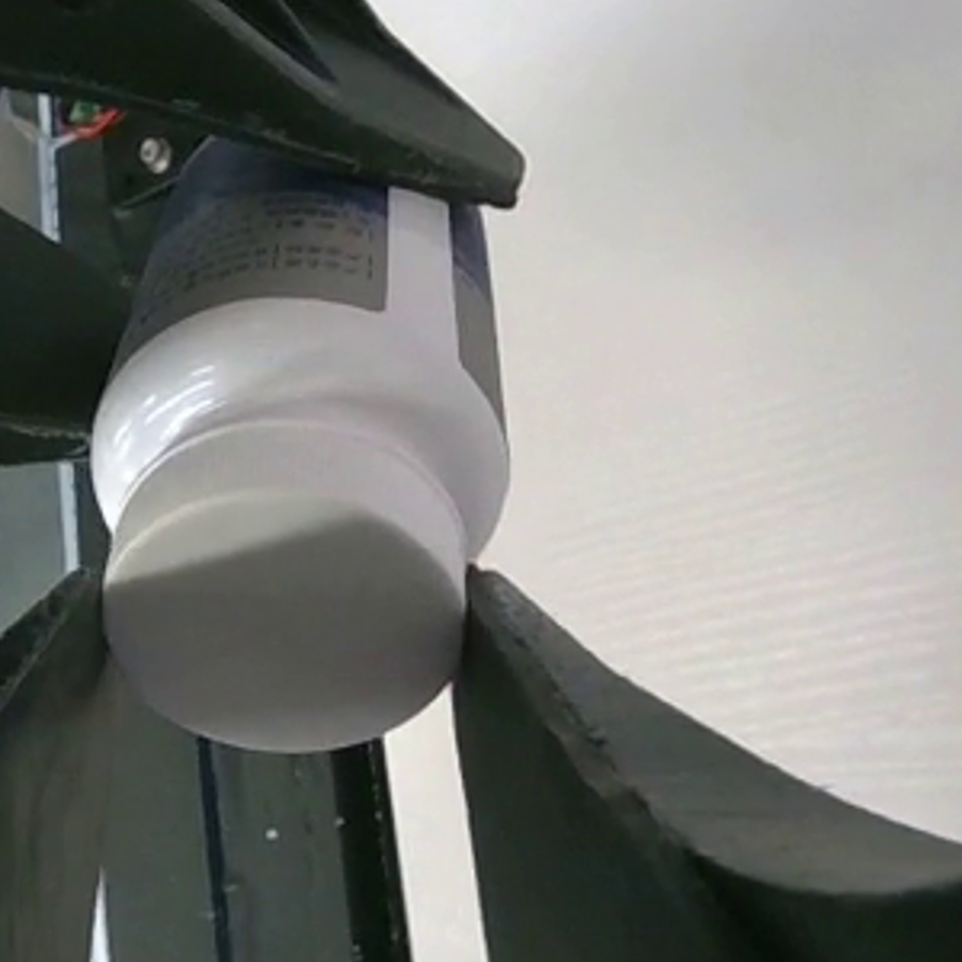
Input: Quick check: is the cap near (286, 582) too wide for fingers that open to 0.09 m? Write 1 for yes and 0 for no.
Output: 0
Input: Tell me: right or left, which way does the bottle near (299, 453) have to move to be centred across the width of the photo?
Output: right
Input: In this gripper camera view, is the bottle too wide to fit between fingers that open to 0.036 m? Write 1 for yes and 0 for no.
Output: 1
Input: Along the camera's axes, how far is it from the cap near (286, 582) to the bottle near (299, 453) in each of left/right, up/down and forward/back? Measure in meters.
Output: 0.001 to the right, 0.013 up and 0.001 back
